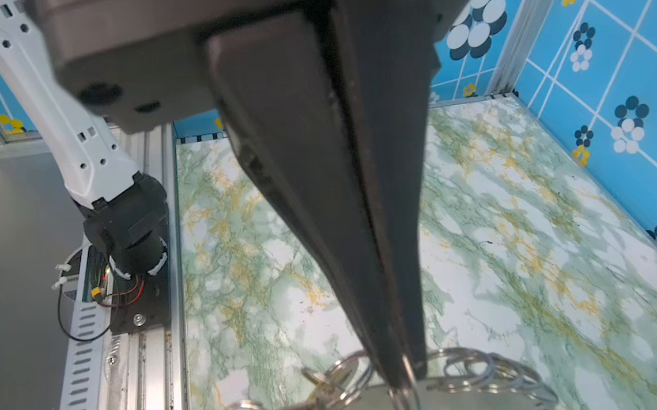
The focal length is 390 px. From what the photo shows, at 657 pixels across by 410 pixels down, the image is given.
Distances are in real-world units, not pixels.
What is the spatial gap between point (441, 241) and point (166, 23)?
0.565 meters

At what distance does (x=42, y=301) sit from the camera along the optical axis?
0.481m

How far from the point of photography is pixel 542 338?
49.9 cm

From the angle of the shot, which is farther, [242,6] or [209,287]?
[209,287]

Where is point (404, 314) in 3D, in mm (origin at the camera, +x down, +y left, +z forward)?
(24, -18, 90)

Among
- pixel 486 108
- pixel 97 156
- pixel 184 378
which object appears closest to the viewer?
pixel 97 156

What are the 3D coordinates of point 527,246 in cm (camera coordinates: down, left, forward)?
(6.0, -30.0, 59.6)

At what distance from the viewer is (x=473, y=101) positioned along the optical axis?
84.6cm

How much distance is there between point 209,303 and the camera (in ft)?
1.636

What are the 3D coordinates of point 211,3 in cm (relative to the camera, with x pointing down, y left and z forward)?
(-3.5, 2.2, 7.2)

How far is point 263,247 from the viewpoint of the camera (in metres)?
0.562

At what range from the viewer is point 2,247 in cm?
52.8

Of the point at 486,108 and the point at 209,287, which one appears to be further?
the point at 486,108

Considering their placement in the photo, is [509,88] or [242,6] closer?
[242,6]

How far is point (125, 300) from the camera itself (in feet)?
1.576

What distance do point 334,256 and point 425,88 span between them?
0.126 ft

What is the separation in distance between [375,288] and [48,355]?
513 mm

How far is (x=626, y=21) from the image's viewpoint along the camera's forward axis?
25.92 inches

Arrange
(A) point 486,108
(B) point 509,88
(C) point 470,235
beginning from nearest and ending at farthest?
(C) point 470,235 → (A) point 486,108 → (B) point 509,88

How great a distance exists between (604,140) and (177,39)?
32.71 inches

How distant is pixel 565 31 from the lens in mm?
768
